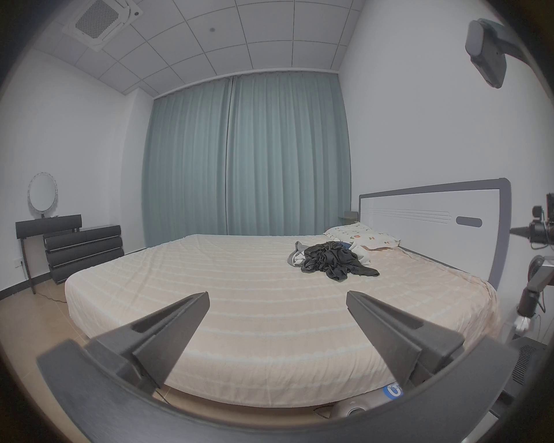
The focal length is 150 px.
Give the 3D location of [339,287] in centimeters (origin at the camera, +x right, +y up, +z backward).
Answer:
(25.8, -27.1, -54.9)

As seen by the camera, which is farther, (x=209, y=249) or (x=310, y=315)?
(x=209, y=249)

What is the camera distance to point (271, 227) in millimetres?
1999

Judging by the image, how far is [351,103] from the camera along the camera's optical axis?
5.080ft

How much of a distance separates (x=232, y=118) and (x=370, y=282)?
242.8 centimetres

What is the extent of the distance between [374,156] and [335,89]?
4.831 ft

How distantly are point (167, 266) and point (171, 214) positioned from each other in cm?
172.2

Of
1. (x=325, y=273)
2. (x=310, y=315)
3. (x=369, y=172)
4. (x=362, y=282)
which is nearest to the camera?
(x=310, y=315)

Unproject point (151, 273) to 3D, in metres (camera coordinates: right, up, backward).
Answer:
(-0.632, -0.267, -0.603)

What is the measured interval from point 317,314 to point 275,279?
27.7 centimetres

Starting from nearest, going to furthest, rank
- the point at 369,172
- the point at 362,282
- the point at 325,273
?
the point at 362,282, the point at 325,273, the point at 369,172

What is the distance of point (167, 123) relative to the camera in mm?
1919

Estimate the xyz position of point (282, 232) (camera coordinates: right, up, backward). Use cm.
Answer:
(9.0, -15.7, -199.7)

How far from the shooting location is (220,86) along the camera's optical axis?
1.820 metres

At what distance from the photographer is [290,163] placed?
1.903 metres

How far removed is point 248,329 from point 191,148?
243.2cm

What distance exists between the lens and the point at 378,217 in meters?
1.225

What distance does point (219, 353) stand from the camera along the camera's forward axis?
262 millimetres

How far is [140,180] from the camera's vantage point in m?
1.993

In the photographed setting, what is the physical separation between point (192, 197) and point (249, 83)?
1.987m

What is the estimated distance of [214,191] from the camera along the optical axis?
1.986 meters

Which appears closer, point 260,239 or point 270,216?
point 260,239

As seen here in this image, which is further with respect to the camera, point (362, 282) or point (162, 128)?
point (162, 128)
